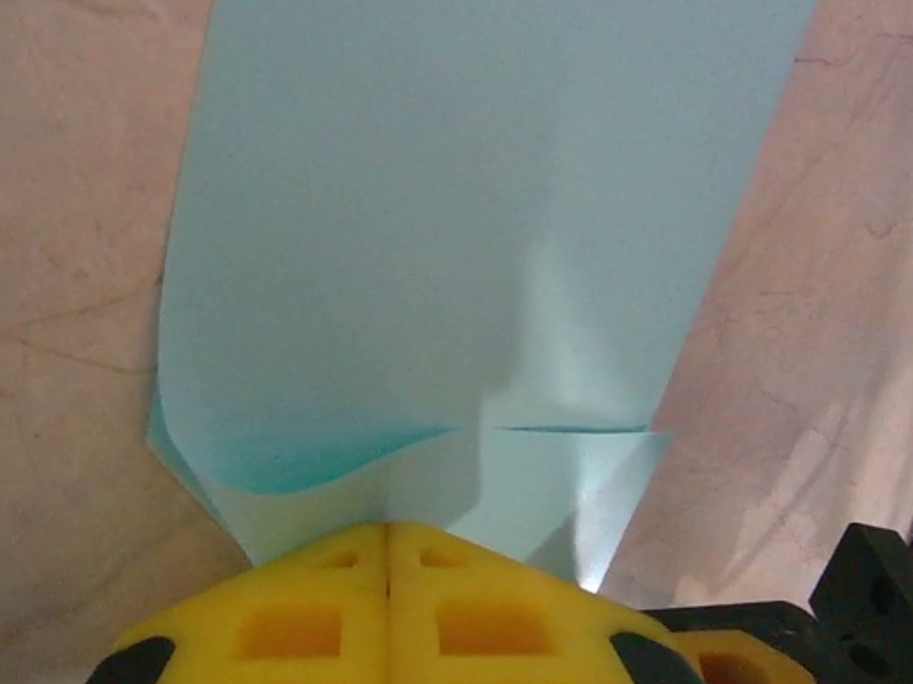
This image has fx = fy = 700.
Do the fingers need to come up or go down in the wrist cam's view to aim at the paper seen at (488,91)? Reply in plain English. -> To face the paper seen at (488,91) head-on, the arm should shift in its camera frame up.
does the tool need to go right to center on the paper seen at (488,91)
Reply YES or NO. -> YES
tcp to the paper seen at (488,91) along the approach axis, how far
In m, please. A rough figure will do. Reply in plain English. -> The along-axis distance from the fingertips to the paper seen at (488,91) works out to 0.02 m.
